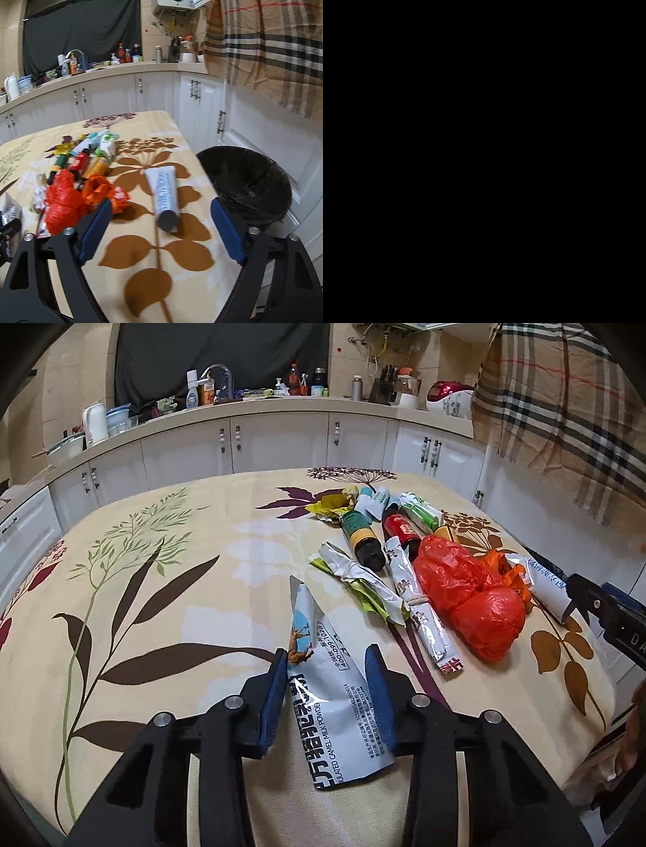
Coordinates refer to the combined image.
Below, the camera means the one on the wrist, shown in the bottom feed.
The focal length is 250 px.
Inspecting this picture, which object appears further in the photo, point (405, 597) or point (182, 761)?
point (405, 597)

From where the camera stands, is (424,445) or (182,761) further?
(424,445)

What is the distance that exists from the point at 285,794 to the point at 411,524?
0.277m

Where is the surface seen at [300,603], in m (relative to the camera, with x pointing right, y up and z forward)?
(-0.013, -0.005, 0.120)

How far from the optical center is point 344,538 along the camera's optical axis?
0.760 feet

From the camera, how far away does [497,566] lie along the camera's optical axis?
0.515ft

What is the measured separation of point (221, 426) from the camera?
810 millimetres

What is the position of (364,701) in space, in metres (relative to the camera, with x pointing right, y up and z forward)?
(0.016, -0.046, 0.098)

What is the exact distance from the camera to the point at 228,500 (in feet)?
0.988

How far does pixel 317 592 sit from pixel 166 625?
109 mm

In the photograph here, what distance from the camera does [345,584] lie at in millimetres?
185

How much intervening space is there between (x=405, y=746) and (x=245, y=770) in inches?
2.85

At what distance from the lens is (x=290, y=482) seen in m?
0.359

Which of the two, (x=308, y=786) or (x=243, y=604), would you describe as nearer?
(x=308, y=786)

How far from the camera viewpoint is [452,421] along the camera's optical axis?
2.056 ft

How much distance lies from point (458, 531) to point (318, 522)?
171mm

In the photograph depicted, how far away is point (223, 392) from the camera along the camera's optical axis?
1.030m
